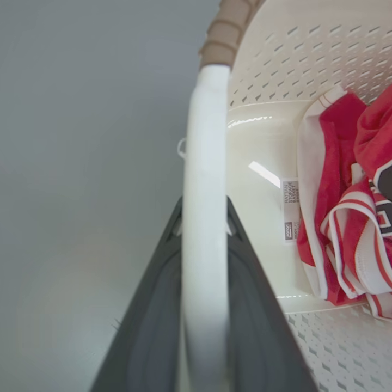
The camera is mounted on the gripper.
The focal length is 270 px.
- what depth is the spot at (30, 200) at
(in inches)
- 8.9 in.
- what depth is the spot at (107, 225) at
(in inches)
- 9.2 in.
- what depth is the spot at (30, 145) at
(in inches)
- 8.9 in.
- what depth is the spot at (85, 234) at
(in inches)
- 9.2 in.
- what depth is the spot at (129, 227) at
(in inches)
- 9.3 in.
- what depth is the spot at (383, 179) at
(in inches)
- 6.3 in.
